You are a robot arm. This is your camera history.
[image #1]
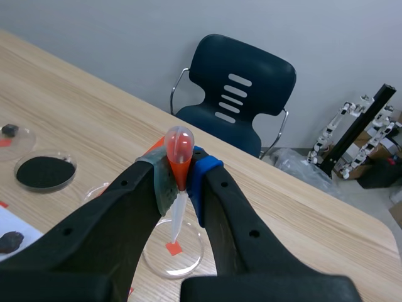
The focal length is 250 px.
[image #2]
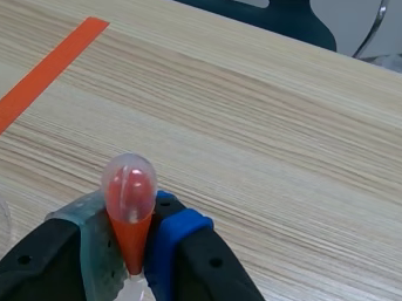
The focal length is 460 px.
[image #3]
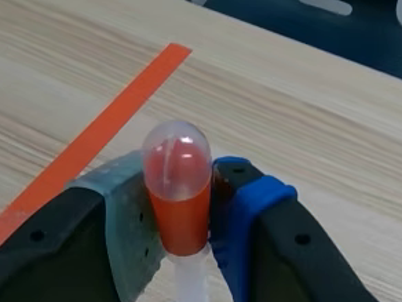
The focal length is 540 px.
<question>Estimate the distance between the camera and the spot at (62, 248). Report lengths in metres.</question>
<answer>Approximately 0.085 m</answer>
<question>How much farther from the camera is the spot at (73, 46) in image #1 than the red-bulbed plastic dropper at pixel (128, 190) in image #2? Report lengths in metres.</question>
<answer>0.979 m</answer>
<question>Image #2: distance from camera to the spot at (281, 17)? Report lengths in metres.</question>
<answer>Approximately 0.999 m</answer>
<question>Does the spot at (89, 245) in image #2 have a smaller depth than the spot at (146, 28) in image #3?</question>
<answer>Yes</answer>
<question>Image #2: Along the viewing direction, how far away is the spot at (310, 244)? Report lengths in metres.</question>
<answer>Approximately 0.268 m</answer>
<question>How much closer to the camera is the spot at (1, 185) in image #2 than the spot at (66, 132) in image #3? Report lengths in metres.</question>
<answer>0.102 m</answer>
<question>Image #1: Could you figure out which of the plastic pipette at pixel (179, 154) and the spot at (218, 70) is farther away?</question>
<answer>The spot at (218, 70)</answer>
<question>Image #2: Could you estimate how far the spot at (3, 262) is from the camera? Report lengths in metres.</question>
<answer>Approximately 0.086 m</answer>
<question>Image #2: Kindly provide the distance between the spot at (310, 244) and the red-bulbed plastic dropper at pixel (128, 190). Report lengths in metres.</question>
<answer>Approximately 0.191 m</answer>
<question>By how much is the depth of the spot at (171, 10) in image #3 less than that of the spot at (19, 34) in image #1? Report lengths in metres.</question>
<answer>0.549 m</answer>
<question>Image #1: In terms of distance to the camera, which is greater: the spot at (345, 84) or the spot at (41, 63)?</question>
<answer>The spot at (345, 84)</answer>
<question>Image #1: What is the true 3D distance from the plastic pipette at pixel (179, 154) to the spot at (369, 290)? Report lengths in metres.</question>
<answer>Approximately 0.488 m</answer>
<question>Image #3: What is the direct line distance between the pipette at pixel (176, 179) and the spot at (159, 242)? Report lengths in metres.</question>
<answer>Approximately 0.022 m</answer>
